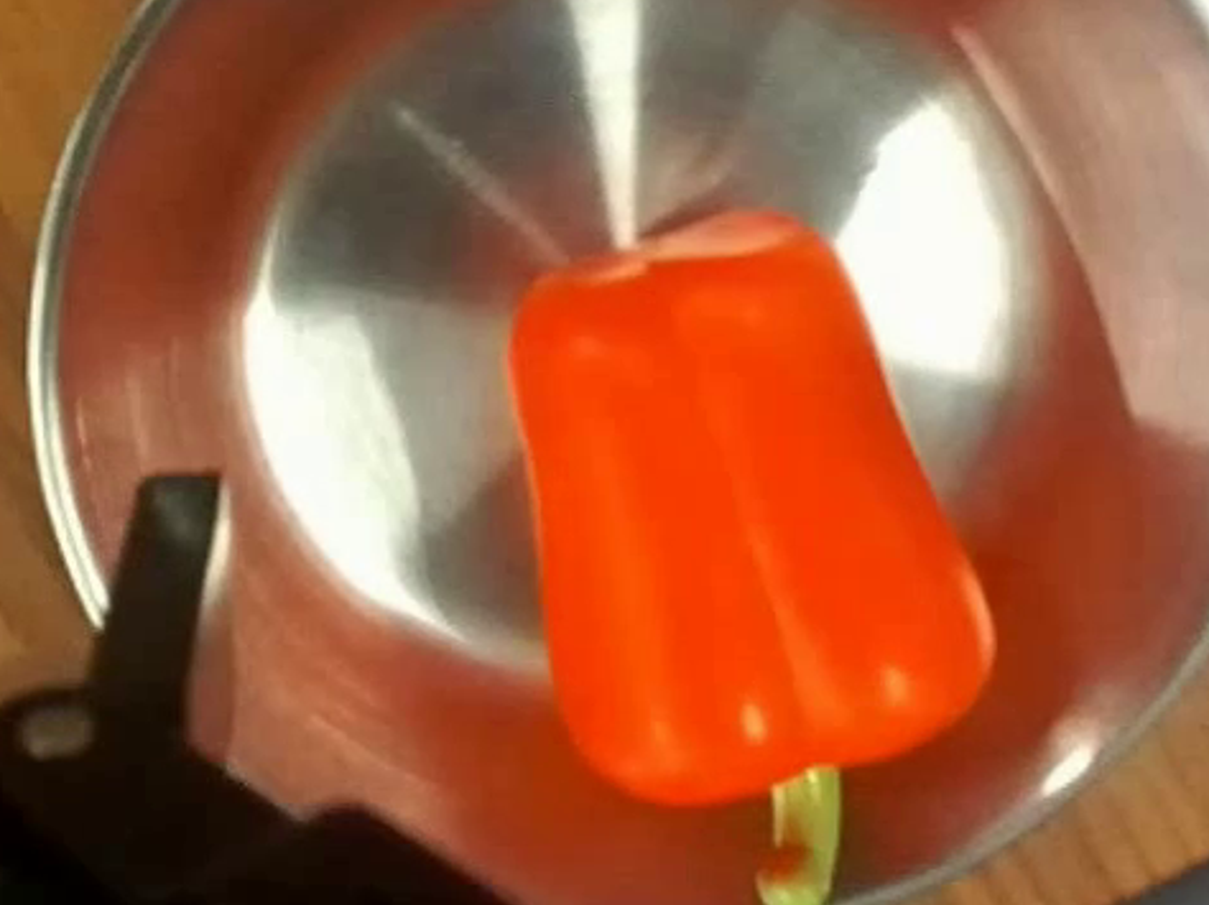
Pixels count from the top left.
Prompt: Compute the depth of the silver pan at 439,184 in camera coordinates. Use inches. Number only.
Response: 8.7

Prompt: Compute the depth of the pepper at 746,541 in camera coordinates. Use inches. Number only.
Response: 7.6

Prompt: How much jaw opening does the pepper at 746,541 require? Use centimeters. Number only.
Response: 4.4

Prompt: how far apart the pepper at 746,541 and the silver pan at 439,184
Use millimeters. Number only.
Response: 58

